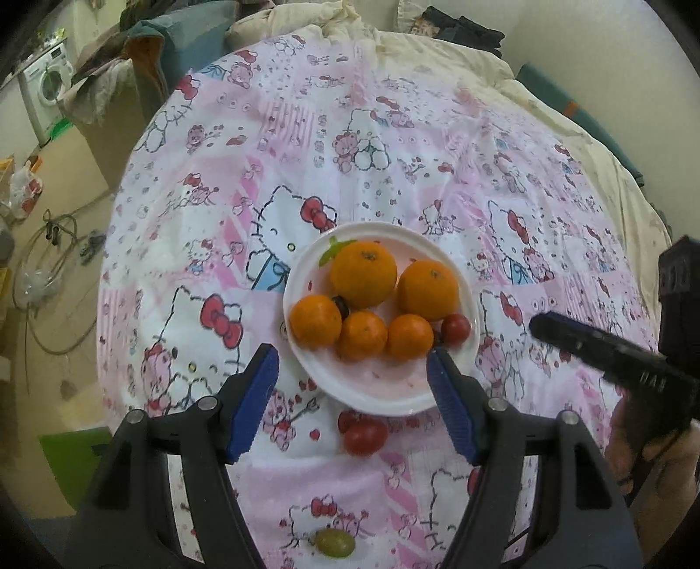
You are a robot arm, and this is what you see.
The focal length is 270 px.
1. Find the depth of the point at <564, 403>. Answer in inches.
approx. 9.8 in
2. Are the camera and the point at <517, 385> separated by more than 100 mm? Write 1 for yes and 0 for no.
1
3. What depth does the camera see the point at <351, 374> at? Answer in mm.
approx. 230 mm
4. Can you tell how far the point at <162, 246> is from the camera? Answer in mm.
approx. 222 mm
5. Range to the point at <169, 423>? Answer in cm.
approx. 6.1 cm
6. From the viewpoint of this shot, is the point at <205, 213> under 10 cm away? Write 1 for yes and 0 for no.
0
